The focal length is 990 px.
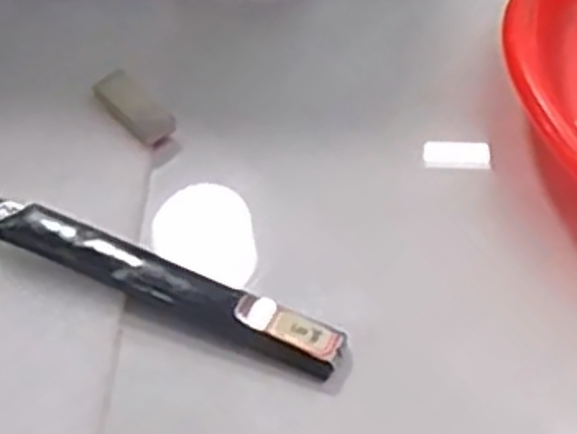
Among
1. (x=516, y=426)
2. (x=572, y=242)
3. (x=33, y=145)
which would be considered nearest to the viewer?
(x=516, y=426)

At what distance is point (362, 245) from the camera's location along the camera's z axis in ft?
1.117

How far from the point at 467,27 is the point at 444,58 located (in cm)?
2.2

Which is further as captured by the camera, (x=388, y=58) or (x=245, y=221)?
(x=388, y=58)

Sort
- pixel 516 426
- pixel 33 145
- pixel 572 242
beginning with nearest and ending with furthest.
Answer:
1. pixel 516 426
2. pixel 572 242
3. pixel 33 145

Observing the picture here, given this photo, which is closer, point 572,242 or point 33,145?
point 572,242

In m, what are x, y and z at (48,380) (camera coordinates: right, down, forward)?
(-0.074, 0.050, 0.313)

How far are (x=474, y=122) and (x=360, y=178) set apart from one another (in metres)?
0.051

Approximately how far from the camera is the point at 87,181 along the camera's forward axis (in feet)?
1.171

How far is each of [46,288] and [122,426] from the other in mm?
55

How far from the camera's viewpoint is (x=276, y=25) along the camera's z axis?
1.311ft

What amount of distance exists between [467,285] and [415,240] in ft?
0.080

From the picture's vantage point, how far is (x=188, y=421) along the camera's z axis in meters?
0.304

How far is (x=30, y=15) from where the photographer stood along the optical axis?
0.410 m

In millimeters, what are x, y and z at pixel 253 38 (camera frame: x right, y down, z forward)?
(-14, -71, 393)

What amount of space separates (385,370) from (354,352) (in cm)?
1.1

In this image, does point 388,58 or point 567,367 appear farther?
point 388,58

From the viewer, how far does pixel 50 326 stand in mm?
322

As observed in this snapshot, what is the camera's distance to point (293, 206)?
1.150 feet

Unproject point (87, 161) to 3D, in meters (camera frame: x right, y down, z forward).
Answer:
(-0.073, -0.020, 0.362)

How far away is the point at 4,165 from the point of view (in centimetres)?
36.2

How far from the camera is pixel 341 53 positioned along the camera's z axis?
0.393 metres

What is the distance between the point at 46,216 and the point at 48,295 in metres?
0.027
